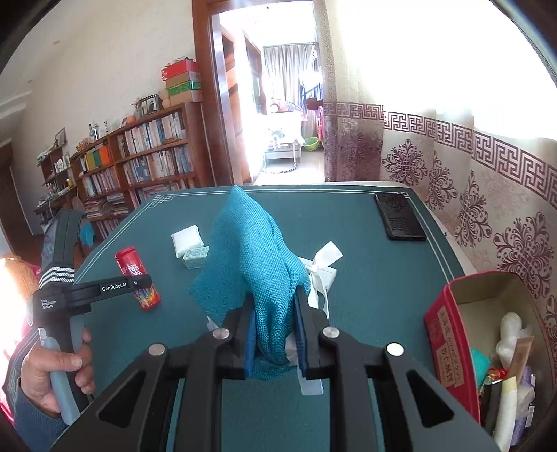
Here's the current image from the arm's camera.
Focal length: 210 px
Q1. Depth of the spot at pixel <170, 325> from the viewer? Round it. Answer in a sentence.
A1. The image puts the spot at pixel <170, 325> at a depth of 24 cm.

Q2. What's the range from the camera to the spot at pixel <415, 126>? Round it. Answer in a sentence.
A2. The image puts the spot at pixel <415, 126> at a depth of 40 cm.

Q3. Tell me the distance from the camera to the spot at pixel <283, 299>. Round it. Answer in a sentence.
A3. From where the picture was taken, the spot at pixel <283, 299> is about 10 cm away.

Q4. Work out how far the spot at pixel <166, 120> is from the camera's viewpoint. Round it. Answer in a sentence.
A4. From the viewpoint of this photo, the spot at pixel <166, 120> is 121 cm away.

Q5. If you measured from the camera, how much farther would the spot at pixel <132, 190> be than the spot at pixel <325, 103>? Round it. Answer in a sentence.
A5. The difference in camera distance, the spot at pixel <132, 190> minus the spot at pixel <325, 103>, is 95 cm.

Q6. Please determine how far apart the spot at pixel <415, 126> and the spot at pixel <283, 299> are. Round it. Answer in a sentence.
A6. The distance of the spot at pixel <415, 126> from the spot at pixel <283, 299> is about 56 cm.

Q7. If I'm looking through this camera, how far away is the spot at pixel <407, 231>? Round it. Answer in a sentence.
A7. The distance between the lens and the spot at pixel <407, 231> is 33 cm.

